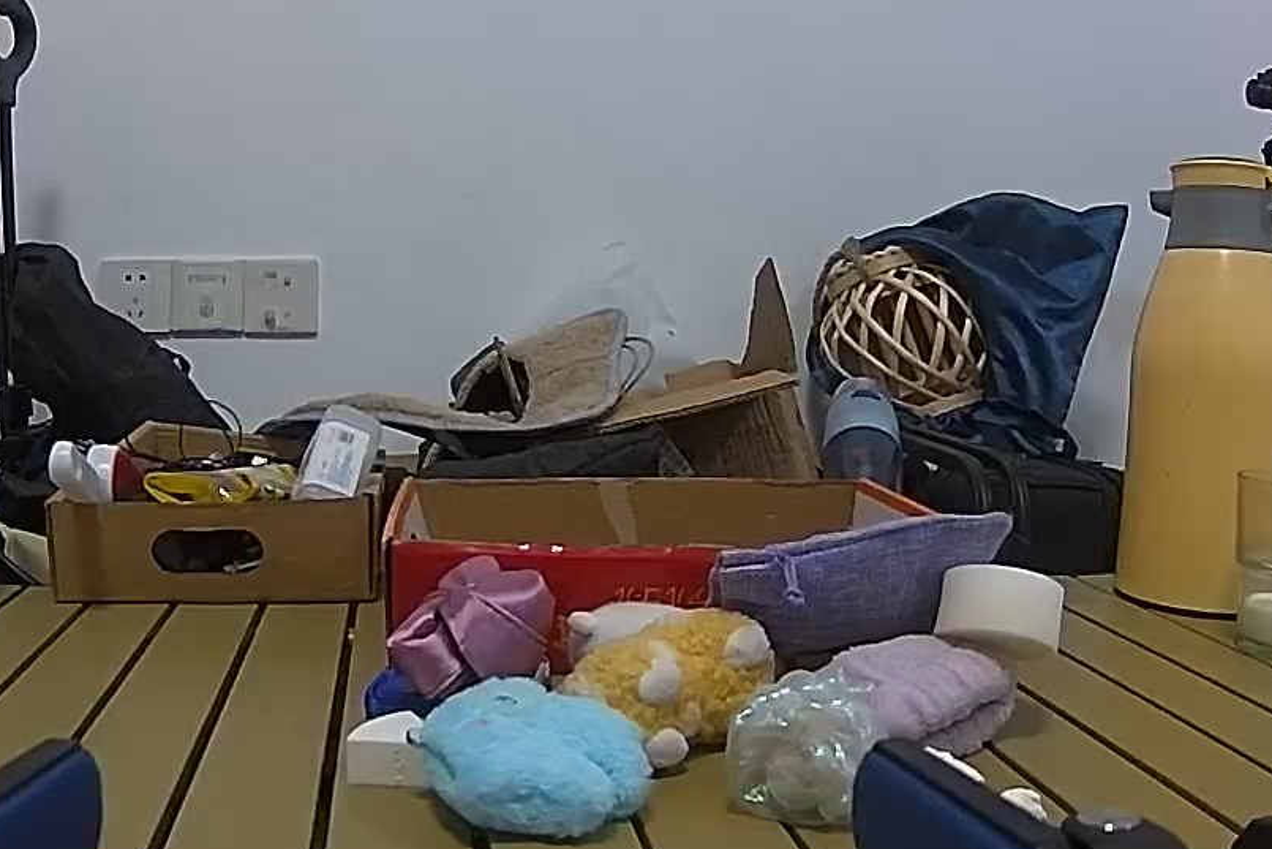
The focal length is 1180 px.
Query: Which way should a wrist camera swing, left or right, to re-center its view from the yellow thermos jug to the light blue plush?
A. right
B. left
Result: B
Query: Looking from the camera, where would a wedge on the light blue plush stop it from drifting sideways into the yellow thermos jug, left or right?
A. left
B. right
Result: B
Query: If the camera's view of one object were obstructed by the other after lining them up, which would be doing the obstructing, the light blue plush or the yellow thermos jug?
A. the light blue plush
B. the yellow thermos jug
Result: A
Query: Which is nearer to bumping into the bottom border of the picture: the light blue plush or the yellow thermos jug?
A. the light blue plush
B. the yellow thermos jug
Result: A
